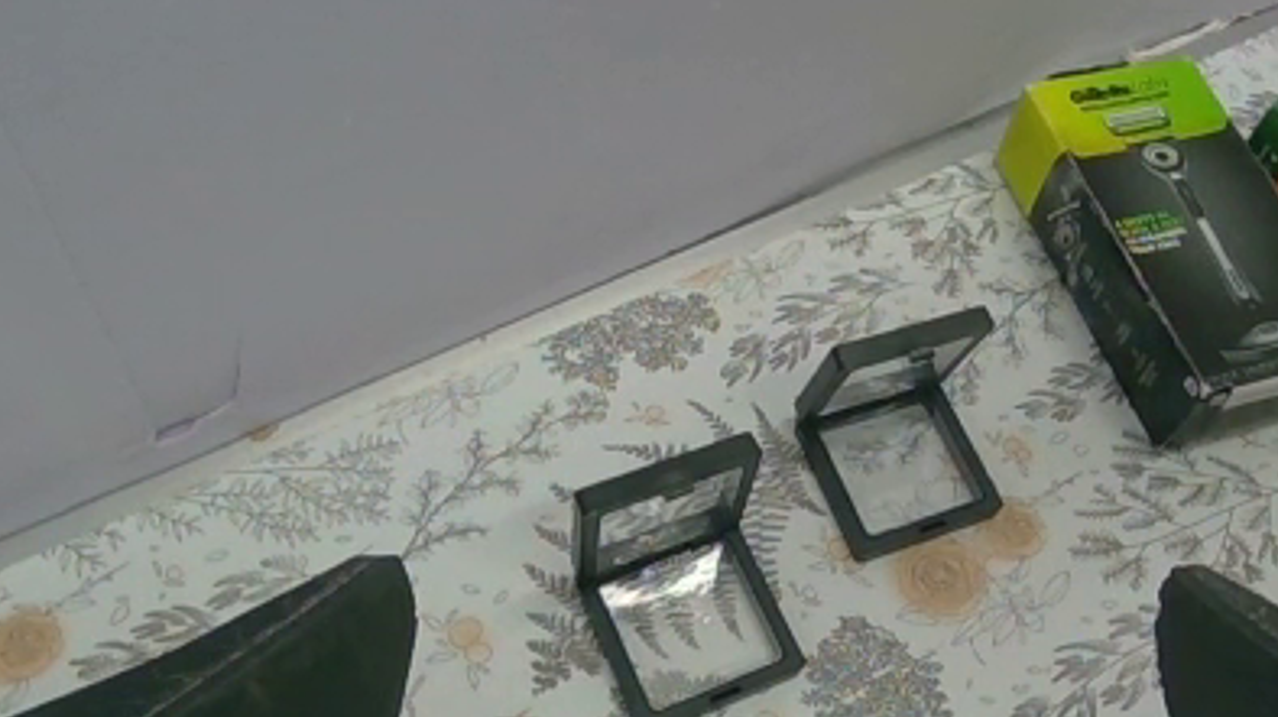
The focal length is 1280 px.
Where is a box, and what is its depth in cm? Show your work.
Pixel: (1224, 329)
Edges: (1085, 71), (1276, 414)
Size in the image = sqrt((1276 - 1085)^2 + (414 - 71)^2) = 393 px
Real size: about 16.3 cm
Distance from the camera = focal length * real size / size in the image = 1280 * 16.3 / 393 = 53.1 cm
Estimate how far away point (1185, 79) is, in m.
0.543
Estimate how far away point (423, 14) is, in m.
0.378
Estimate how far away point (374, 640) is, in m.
0.135
